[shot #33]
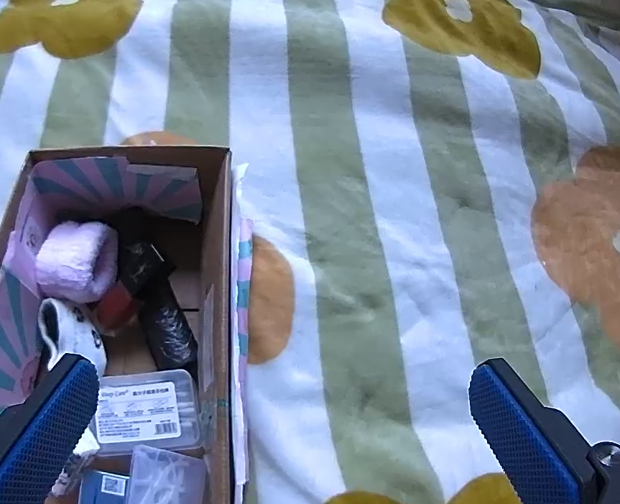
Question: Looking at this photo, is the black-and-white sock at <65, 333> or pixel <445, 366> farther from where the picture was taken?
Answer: pixel <445, 366>

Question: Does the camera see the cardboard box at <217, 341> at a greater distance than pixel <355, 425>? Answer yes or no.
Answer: No

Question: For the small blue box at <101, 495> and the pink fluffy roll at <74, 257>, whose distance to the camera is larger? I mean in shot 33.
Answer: pink fluffy roll

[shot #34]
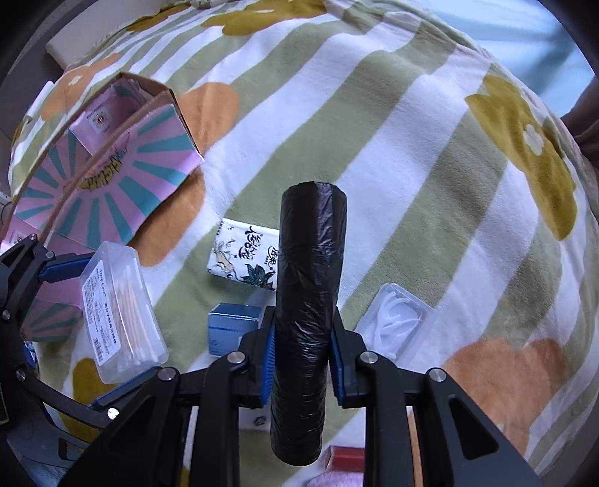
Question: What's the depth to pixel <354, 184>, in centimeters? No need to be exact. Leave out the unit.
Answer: 21

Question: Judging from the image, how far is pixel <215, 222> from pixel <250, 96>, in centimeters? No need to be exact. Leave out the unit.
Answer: 18

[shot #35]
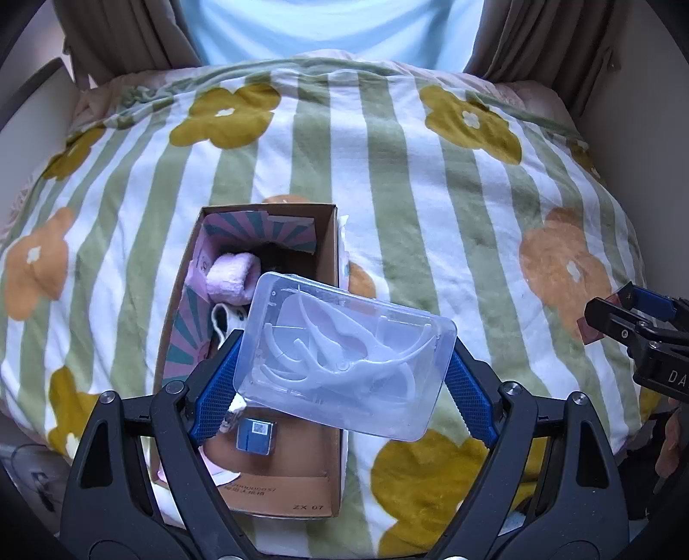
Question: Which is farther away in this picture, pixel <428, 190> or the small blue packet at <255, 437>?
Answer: pixel <428, 190>

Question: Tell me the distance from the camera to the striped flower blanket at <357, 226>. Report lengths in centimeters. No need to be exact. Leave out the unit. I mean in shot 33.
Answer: 42

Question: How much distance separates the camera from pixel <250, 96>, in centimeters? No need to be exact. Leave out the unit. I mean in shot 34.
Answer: 24

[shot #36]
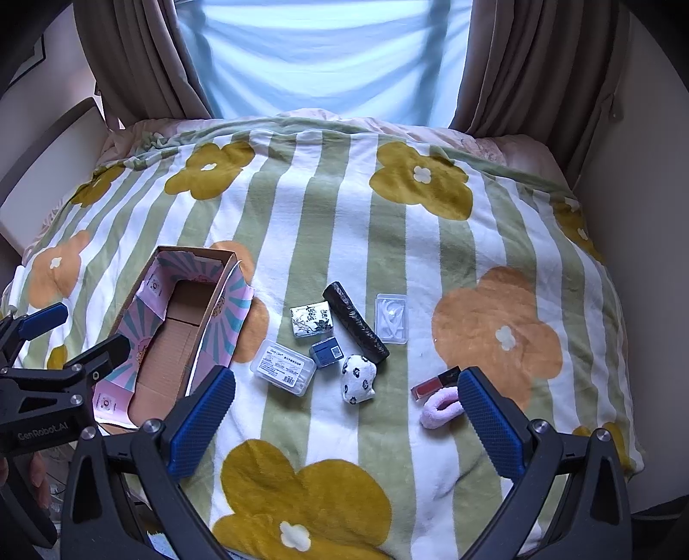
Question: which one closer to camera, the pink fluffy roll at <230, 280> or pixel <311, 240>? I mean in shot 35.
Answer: pink fluffy roll at <230, 280>

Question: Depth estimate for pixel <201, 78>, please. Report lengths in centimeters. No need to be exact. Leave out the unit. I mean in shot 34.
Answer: 25

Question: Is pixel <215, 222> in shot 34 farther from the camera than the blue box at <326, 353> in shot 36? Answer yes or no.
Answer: No

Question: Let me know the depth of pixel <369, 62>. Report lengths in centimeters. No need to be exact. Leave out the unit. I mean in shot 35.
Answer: 55

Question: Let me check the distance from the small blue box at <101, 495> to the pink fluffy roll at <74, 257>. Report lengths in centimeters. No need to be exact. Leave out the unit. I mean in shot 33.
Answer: 17

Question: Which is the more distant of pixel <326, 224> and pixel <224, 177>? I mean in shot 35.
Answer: pixel <224, 177>

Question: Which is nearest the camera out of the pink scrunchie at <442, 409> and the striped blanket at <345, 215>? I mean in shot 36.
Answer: pink scrunchie

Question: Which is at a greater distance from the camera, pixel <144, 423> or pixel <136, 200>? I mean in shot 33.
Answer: pixel <136, 200>

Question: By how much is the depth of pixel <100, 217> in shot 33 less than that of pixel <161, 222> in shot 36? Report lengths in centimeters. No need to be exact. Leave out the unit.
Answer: 13

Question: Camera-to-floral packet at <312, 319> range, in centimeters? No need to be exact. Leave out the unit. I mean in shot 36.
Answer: 40

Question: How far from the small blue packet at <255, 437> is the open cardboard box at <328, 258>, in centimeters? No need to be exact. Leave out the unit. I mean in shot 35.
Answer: 21

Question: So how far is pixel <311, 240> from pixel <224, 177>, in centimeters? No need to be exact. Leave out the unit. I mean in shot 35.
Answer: 21

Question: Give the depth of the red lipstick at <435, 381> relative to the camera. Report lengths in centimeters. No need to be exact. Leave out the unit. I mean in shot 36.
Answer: 36

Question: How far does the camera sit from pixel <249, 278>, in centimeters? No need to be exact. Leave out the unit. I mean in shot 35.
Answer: 30

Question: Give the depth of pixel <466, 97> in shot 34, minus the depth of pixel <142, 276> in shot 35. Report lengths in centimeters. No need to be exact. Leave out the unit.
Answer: -14

